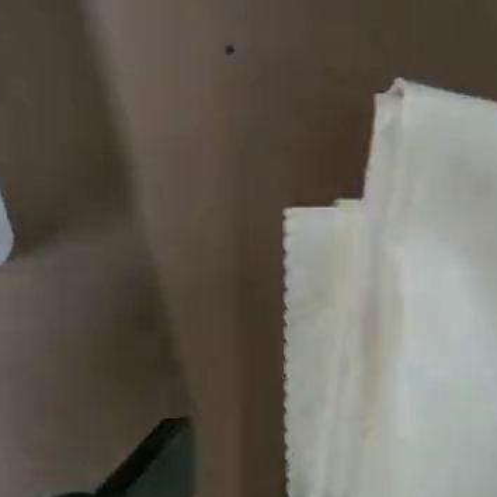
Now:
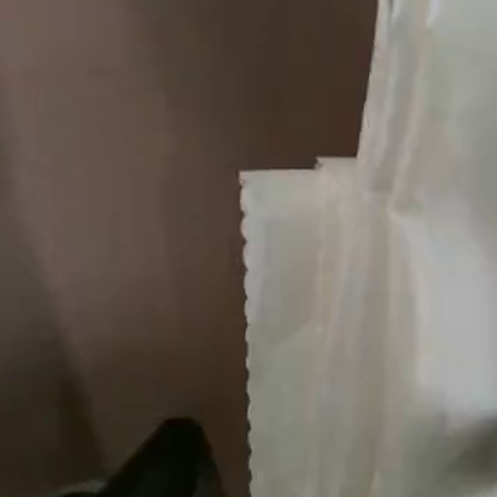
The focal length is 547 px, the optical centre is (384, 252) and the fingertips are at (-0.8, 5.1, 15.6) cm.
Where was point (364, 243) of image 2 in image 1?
[365, 265]
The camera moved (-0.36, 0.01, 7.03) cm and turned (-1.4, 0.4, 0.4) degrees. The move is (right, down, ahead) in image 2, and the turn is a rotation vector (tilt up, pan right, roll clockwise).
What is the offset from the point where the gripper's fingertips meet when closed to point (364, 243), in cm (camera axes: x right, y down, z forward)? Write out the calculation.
Same point in image 1: (365, 265)
Lens distortion: small
Corrected for the turn = (365, 265) rotated by (1.4, -0.4, -0.4) degrees = (361, 252)
Disparity in y = 252 - 243 = 9 px, too small to triangulate
Depth by eye ≈ 13.9 cm
Right of the camera = (x - centre x) × depth / focal length = (364 - 384) × 13.9 / 547 = -0.5 cm
Down from the camera = (y - centre y) × depth / focal length = (243 - 252) × 13.9 / 547 = -0.2 cm
Offset = (right, down, depth) - fingertips = (-0.5, -0.2, 13.9) - (-0.8, 5.1, 15.6) = (0.3, -5.3, -1.7) cm
Between the fingers? no
